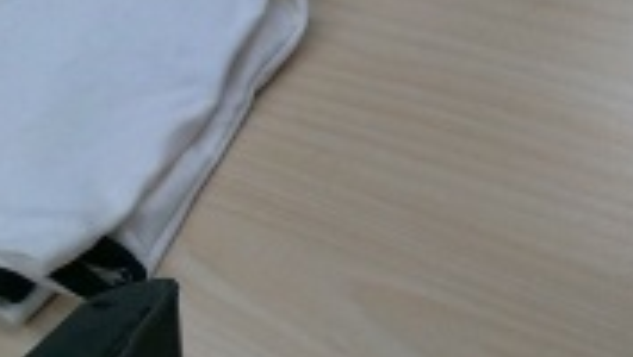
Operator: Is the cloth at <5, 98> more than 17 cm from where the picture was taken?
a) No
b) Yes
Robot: b
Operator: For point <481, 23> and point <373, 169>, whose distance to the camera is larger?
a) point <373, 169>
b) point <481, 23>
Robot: b
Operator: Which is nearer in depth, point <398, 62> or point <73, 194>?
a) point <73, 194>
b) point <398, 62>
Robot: a
